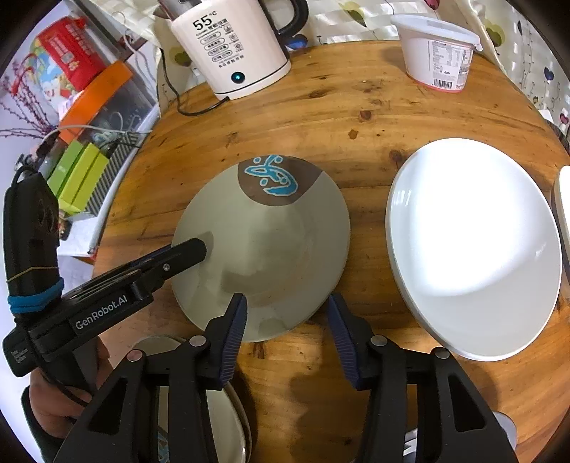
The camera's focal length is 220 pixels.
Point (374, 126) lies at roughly 18 centimetres from the camera.
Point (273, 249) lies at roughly 16 centimetres from the camera.
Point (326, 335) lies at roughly 13 centimetres from the camera.
